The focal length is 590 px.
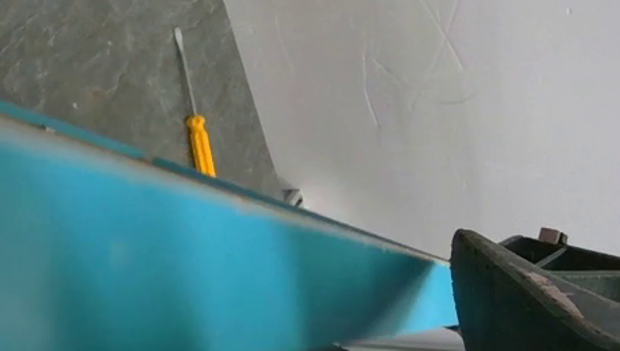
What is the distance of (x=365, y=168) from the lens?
0.784m

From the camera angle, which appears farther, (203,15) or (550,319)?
(203,15)

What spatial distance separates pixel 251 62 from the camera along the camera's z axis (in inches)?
28.87

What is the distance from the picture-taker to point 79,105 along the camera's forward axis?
46.3 centimetres

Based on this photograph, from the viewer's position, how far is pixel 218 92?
0.659 metres

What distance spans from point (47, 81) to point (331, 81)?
1.232 feet

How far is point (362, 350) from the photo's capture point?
0.883m

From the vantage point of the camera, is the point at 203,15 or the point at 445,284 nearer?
the point at 445,284

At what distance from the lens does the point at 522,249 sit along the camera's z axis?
0.993ft

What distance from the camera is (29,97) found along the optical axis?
0.419 meters

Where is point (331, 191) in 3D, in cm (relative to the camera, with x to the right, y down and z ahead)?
(2.9, 2.2, 81.9)

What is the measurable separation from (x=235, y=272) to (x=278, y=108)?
2.253 feet

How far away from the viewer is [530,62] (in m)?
0.651

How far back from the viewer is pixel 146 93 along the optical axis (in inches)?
21.41

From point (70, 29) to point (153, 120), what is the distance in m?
0.120

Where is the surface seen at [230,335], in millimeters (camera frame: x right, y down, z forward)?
(-13, 26, 93)

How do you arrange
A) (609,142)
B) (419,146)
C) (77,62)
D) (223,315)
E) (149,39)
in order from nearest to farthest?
(223,315) → (77,62) → (149,39) → (609,142) → (419,146)

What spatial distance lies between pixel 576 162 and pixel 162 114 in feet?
1.565

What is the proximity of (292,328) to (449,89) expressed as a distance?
2.044ft

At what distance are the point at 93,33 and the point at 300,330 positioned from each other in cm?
44.0

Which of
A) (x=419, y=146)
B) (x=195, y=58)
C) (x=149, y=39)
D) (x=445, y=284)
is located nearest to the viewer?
(x=445, y=284)

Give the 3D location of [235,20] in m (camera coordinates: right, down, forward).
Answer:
(-0.093, -0.191, 0.718)

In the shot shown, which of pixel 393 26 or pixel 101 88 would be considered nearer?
pixel 101 88
